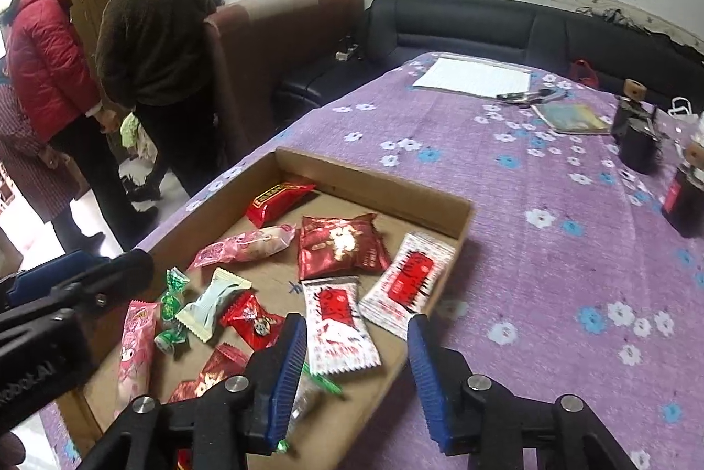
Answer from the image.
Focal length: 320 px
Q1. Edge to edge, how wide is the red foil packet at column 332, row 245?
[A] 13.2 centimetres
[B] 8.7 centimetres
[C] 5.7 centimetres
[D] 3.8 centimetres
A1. [D] 3.8 centimetres

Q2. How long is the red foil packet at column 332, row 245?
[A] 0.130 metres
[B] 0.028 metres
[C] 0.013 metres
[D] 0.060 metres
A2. [D] 0.060 metres

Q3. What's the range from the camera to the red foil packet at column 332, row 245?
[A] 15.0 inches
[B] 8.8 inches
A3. [B] 8.8 inches

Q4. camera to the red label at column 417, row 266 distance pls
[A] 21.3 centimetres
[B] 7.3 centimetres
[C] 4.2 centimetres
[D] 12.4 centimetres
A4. [A] 21.3 centimetres

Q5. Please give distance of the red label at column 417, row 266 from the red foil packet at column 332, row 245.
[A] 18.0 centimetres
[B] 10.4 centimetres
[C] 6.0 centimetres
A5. [C] 6.0 centimetres

